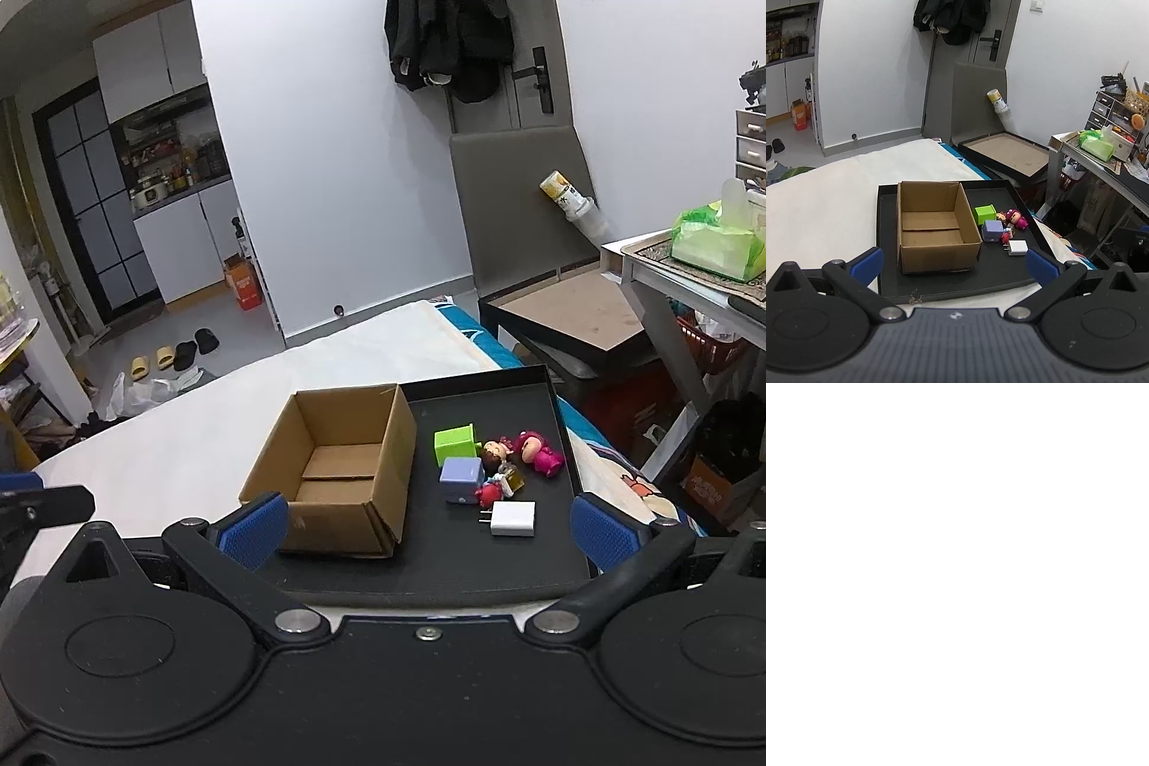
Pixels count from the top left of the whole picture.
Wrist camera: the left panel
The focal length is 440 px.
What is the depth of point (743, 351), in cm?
63.3
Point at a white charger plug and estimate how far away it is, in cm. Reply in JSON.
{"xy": [513, 519], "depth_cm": 46.4}
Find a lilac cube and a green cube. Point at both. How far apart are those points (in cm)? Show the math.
Lilac cube: pixel (462, 480), depth: about 49.2 cm
Green cube: pixel (455, 444), depth: about 53.4 cm
Offset across the image: about 3.6 cm
Depth offset = 53.4 - 49.2 = 4.2 cm
Total distance = sqrt(offset across the image^2 + depth offset^2) = sqrt(3.6^2 + 4.2^2) = 5.5 cm
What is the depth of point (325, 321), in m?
1.94
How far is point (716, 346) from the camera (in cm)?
59.5
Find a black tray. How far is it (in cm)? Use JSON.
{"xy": [475, 566], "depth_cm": 44.7}
